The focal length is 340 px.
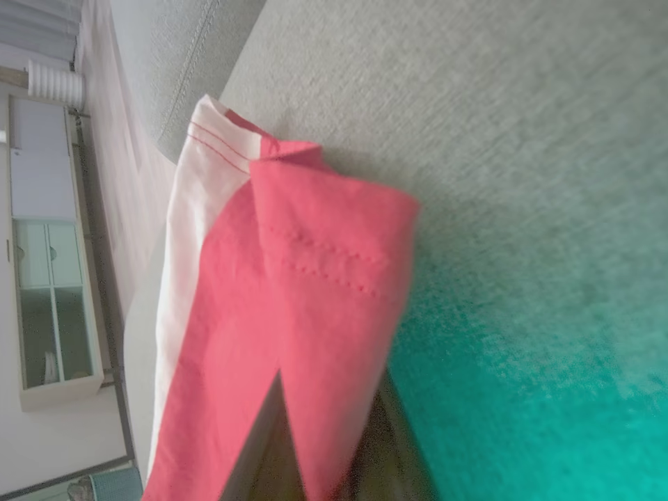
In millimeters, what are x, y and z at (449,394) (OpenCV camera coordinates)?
(29, 36, 84)

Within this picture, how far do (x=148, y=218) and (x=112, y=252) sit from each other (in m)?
0.77

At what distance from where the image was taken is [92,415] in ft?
6.08

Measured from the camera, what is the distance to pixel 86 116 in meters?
2.59

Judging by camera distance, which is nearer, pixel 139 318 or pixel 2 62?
pixel 139 318

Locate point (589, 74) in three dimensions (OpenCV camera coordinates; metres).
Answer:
(0.048, -0.033, 0.066)

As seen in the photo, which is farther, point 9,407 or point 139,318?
point 9,407

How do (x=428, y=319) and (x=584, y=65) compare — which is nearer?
(x=584, y=65)

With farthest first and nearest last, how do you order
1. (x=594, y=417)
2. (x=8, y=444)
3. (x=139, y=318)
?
(x=8, y=444) → (x=139, y=318) → (x=594, y=417)

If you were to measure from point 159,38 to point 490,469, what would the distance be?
0.44 metres

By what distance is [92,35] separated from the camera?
2.50m

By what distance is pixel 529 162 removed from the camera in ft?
0.24

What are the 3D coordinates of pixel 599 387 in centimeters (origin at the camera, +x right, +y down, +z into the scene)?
(5.0, 2.6, 6.2)

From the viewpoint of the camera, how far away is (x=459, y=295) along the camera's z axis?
83mm

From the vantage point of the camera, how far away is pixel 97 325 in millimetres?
1881

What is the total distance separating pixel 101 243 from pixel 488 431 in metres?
2.79

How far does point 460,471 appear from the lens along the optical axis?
80mm

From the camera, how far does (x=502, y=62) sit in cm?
7.8

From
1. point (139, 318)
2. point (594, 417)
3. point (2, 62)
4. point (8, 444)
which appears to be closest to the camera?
point (594, 417)

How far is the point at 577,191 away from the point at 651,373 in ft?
0.11

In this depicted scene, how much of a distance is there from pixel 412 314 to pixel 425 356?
0.038 ft

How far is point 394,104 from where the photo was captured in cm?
10.0

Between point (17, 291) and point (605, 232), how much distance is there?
2.39m
